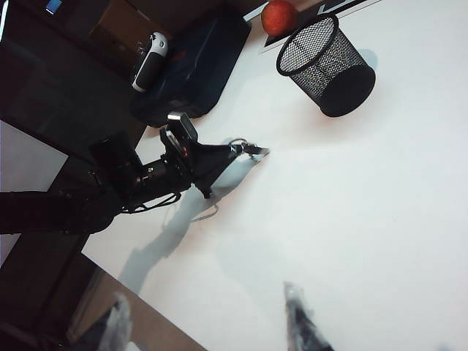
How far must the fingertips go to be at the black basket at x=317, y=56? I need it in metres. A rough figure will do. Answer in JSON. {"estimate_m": 0.35}
